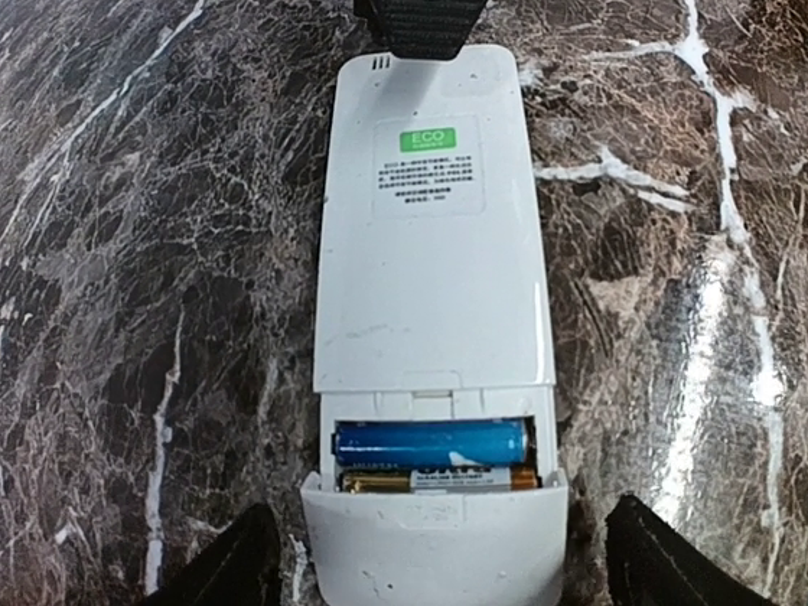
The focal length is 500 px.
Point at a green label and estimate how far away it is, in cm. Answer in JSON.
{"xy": [435, 139], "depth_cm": 12.8}
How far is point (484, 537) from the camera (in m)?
0.09
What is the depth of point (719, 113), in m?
0.14
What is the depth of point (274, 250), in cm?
14.1
